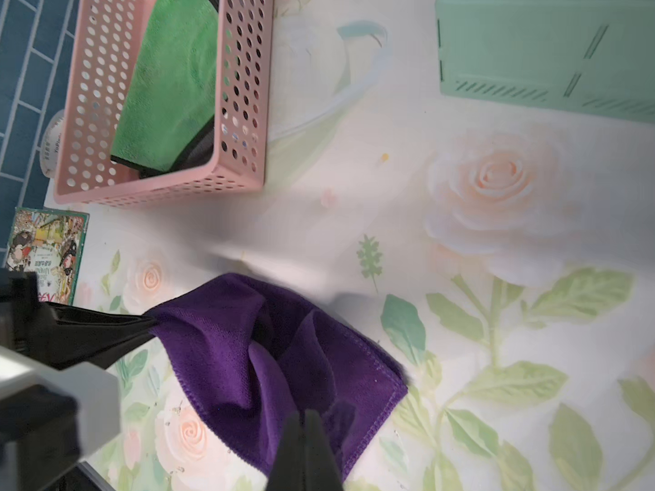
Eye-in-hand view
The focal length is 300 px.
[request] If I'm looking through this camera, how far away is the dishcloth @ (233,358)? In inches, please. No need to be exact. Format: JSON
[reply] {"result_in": 8}
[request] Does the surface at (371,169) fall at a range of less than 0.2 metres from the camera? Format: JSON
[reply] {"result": false}
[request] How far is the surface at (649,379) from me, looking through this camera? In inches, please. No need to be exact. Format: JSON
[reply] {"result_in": 8}
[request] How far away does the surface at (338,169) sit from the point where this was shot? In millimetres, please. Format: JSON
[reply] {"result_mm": 297}
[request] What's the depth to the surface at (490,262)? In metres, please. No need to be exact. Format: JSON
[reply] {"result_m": 0.24}
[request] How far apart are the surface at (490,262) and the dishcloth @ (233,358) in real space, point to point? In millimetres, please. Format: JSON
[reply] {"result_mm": 199}
